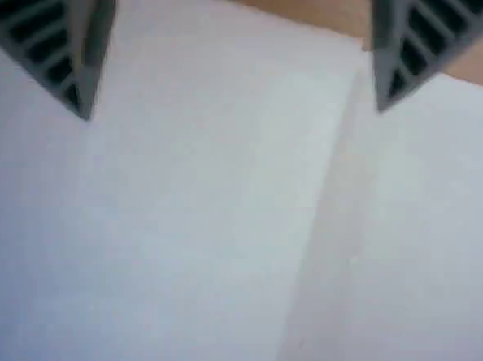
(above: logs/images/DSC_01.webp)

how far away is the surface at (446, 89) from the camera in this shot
18.2 centimetres

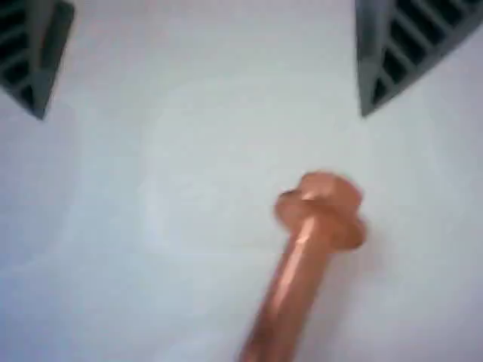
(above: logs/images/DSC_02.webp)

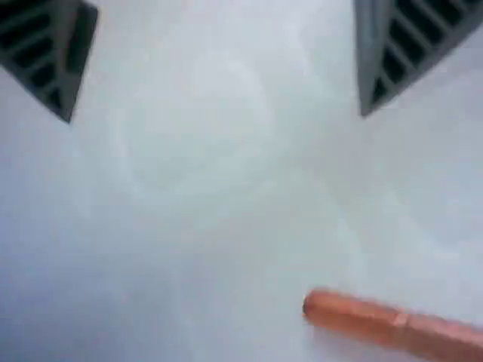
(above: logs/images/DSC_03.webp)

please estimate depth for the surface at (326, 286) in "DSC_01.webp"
21.0 centimetres

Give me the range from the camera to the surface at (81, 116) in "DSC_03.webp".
18.2 centimetres

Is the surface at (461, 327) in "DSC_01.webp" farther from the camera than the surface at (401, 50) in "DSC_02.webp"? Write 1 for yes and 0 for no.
1

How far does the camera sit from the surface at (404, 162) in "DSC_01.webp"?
19.2 centimetres

